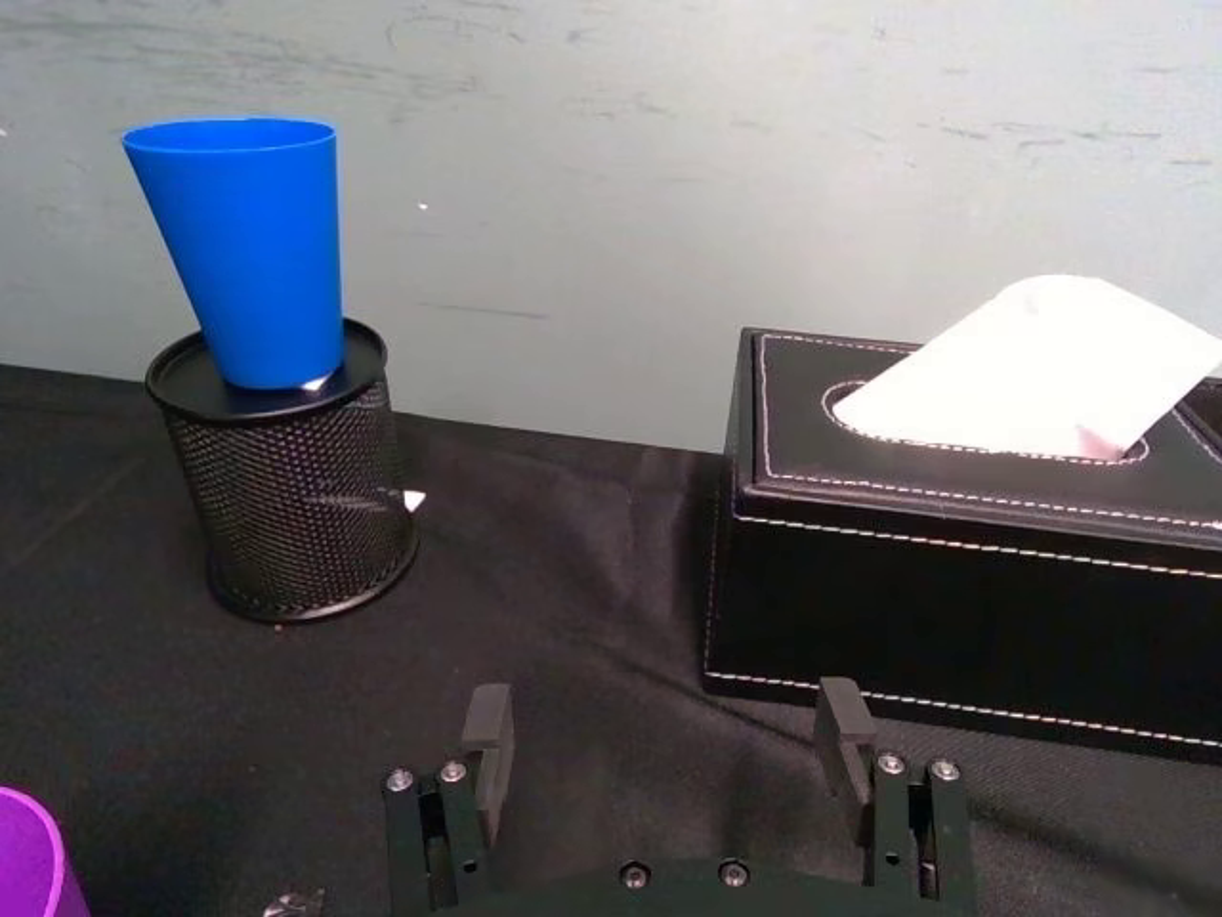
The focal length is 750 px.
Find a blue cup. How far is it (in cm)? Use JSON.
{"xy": [243, 191], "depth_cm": 22.3}
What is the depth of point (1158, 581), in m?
0.225
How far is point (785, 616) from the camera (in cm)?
25.6
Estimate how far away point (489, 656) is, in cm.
29.2
